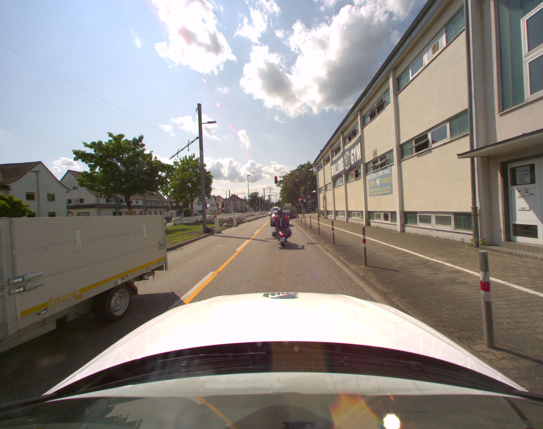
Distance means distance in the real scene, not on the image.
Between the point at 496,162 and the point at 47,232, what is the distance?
9447mm

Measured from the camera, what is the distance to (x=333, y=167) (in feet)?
73.8

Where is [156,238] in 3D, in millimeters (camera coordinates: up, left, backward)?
(-454, 2206, -4217)

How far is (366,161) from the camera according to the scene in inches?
557

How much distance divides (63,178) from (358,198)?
50346 mm

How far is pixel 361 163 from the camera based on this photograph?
1460cm

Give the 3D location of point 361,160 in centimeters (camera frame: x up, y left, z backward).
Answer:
(372, -627, -1471)

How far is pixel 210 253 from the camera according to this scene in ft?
28.4

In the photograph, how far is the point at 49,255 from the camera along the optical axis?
248 cm

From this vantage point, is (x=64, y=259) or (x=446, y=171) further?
(x=446, y=171)

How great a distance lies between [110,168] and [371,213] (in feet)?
78.4

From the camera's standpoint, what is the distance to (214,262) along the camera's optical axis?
6.80 meters

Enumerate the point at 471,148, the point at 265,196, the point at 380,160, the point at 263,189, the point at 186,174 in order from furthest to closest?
the point at 263,189, the point at 265,196, the point at 186,174, the point at 380,160, the point at 471,148

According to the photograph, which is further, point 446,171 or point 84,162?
point 84,162

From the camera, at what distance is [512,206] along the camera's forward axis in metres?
5.51

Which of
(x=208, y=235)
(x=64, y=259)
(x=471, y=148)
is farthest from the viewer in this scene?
(x=208, y=235)

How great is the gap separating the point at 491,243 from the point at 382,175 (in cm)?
675

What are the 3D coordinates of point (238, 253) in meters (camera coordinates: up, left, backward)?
(-1.43, 1.23, -8.07)

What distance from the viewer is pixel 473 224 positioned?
616 centimetres

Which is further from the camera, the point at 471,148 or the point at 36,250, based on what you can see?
the point at 471,148

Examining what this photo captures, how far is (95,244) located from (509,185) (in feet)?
29.8

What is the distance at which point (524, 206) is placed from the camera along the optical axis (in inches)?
206

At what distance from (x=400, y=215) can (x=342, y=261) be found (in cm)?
621
